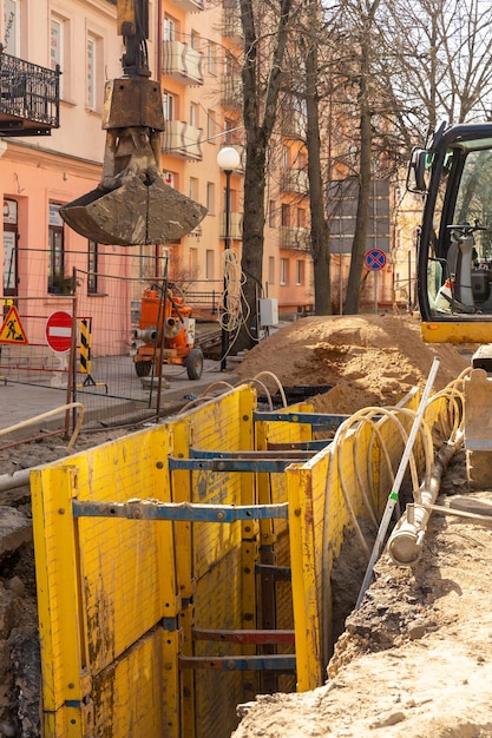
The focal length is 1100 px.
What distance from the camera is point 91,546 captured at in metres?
6.02

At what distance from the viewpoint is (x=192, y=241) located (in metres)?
41.3

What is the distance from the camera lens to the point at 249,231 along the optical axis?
22.2 metres

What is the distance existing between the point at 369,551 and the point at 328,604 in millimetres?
957

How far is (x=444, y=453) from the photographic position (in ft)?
29.5

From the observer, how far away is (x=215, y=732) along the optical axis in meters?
7.80

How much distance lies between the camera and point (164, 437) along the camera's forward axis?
23.4 feet

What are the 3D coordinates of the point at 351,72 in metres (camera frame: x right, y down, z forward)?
(2.27, -6.41, 23.78)

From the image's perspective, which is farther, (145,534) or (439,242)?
(439,242)

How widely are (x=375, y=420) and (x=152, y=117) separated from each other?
3.65m

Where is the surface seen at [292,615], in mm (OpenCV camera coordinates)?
(408, 2194, 9773)

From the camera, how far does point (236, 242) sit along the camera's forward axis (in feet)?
154

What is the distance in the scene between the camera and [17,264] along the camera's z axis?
1989 cm

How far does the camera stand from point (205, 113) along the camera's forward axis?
43562 mm

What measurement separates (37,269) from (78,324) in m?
6.88

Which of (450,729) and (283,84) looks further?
(283,84)

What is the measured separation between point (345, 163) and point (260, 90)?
7681mm

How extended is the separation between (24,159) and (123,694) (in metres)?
16.4

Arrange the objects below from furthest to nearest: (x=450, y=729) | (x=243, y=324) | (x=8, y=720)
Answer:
(x=243, y=324), (x=8, y=720), (x=450, y=729)

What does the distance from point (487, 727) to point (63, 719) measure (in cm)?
280

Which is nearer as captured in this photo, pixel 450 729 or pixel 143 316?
pixel 450 729

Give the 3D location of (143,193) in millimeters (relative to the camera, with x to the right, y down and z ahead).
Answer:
(-780, -1331, 8367)

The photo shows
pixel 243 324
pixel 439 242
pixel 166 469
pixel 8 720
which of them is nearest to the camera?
pixel 8 720
